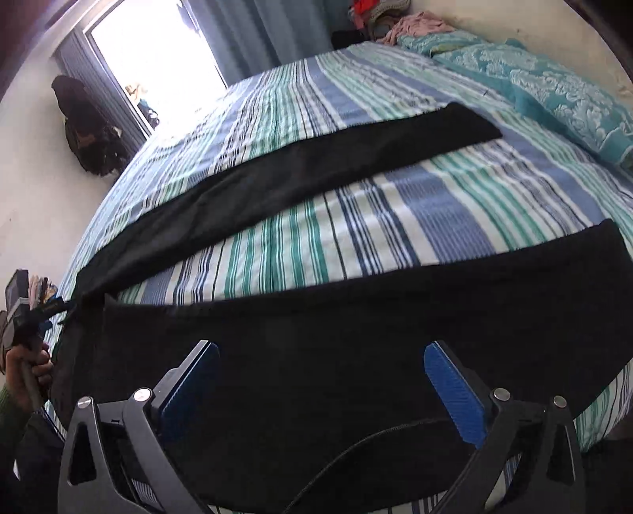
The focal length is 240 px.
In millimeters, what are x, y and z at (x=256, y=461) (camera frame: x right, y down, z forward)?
(-43, 126, 122)

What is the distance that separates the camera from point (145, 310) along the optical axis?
0.216 metres

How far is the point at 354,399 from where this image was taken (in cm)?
13.6

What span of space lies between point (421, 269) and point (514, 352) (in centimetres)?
9.6

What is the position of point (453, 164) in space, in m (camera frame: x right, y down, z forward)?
(0.165, -0.133, 0.247)

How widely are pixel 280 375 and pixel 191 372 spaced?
0.085m

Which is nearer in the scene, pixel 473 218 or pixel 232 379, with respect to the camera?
pixel 232 379

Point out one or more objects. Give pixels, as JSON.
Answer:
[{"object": "black cable", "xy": [356, 445]}]

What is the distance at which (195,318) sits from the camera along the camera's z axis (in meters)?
0.199

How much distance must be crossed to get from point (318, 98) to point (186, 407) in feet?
2.235

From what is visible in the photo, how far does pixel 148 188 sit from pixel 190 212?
1.203 feet

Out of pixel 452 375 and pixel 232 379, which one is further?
pixel 232 379

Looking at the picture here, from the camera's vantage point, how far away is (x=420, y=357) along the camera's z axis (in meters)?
0.140

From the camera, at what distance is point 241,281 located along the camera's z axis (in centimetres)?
22.1

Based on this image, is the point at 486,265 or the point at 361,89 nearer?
the point at 486,265

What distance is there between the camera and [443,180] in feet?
0.755

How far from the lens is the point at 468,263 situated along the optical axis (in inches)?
6.47

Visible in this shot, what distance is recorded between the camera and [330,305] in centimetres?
17.6
